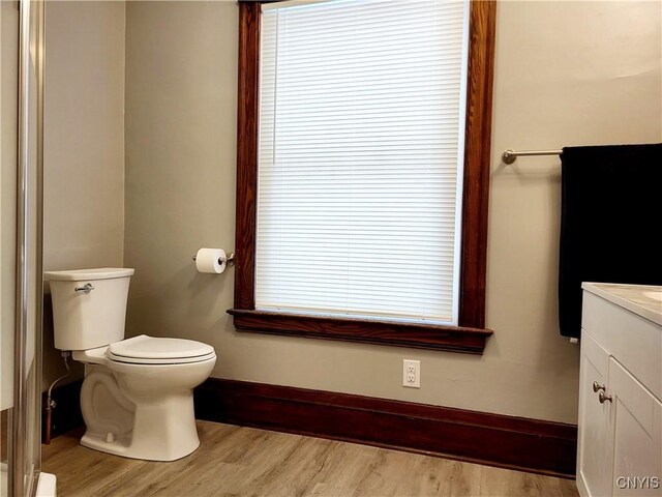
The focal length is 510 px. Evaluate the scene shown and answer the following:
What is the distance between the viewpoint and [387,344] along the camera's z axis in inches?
89.4

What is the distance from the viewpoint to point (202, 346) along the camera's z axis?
7.15 ft

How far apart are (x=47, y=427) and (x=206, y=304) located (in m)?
0.87

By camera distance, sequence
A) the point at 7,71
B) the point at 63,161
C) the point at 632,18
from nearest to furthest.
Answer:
1. the point at 7,71
2. the point at 632,18
3. the point at 63,161

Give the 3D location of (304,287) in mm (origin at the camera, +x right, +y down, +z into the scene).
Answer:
(-126, 186, 2424)

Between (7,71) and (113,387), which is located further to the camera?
(113,387)

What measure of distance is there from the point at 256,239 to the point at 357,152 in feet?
2.13

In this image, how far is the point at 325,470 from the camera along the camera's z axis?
203 centimetres

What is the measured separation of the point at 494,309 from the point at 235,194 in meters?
1.33

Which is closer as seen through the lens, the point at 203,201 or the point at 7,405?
the point at 7,405

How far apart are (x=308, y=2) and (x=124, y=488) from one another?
7.17 feet

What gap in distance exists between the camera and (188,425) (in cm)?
218

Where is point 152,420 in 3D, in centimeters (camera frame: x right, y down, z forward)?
(-74, 72, 211)

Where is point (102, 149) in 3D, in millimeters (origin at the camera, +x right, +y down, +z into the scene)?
(-1156, -501, 2562)

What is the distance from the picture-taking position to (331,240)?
7.79 feet

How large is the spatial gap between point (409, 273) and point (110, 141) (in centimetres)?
167

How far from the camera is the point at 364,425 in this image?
2299 millimetres

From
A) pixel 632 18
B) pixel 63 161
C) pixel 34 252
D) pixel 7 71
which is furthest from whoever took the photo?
pixel 63 161

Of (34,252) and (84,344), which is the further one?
(84,344)

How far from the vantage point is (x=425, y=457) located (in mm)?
2170

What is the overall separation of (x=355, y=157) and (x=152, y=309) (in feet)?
4.36

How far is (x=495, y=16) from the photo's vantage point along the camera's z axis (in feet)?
6.81

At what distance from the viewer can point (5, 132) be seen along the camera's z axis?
1.10 metres
